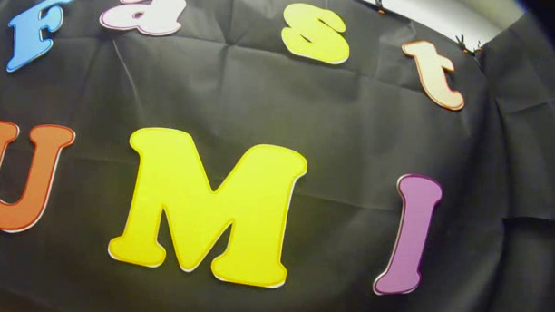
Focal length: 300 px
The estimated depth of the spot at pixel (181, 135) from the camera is 558 mm.
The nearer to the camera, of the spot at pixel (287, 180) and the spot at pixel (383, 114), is the spot at pixel (287, 180).
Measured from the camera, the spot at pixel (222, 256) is 499 mm away.
